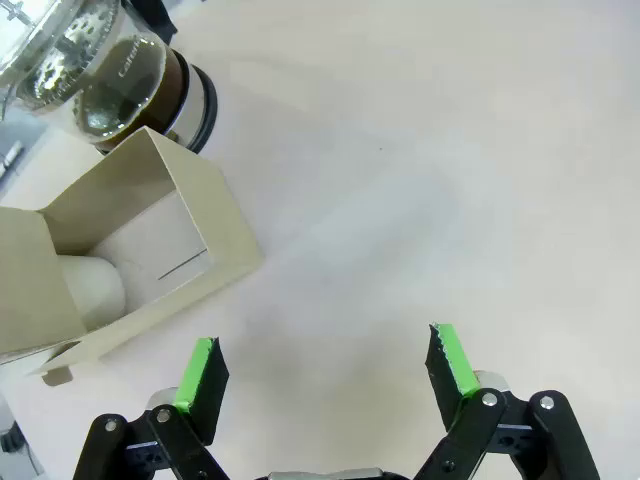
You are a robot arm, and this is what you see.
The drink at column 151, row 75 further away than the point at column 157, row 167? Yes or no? no
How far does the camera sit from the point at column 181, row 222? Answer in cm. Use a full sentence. The point at column 181, row 222 has a depth from the camera of 26.5cm.
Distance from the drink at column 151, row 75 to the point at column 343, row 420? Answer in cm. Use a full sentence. Measured in 3D, the distance from the point at column 343, row 420 to the drink at column 151, row 75 is 26.1cm.
